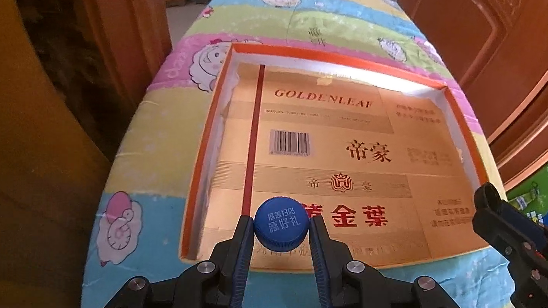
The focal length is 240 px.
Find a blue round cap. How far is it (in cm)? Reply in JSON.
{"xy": [281, 219], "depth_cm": 11.9}
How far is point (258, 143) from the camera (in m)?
0.21
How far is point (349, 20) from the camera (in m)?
0.38
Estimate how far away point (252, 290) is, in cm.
15.0
